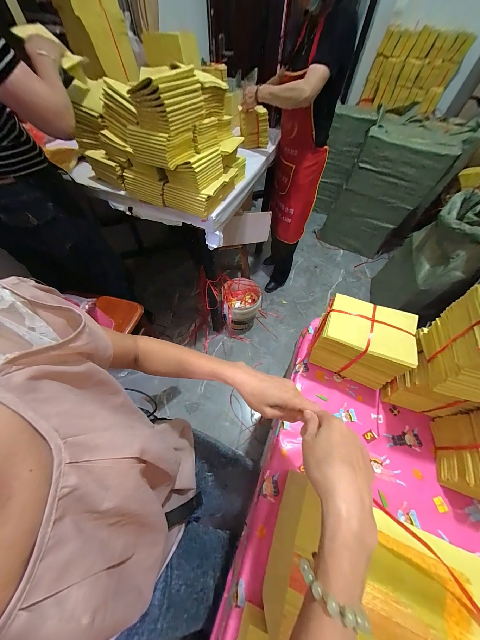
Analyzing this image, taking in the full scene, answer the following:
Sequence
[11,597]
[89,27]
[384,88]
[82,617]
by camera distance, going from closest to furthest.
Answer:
[11,597] → [82,617] → [89,27] → [384,88]

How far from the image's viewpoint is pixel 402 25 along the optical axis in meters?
1.32

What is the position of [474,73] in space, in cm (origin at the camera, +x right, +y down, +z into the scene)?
(151.9, -159.7, 136.7)

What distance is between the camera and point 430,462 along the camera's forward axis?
0.42 metres

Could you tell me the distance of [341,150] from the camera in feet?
5.02

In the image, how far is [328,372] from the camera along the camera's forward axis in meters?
0.51

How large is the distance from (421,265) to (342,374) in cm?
98.2

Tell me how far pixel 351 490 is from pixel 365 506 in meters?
0.01

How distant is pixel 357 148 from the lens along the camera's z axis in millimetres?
1513

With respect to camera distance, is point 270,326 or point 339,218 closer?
point 270,326

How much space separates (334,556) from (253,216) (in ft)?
3.73

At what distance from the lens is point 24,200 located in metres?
0.66

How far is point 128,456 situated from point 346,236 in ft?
6.60

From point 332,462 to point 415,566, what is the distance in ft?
0.61

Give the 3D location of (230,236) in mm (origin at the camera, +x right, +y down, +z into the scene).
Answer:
(-50, -450, 1142)

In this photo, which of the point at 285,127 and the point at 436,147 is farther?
the point at 436,147

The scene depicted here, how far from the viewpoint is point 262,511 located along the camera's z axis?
0.37m

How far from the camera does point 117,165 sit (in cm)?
74.1

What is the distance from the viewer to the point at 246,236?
1.13 meters

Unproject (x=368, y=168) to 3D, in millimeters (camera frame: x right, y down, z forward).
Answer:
(793, -934, 1302)

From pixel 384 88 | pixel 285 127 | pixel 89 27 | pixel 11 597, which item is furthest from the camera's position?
pixel 384 88

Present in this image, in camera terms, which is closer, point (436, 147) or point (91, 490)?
point (91, 490)

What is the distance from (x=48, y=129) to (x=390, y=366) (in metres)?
1.02
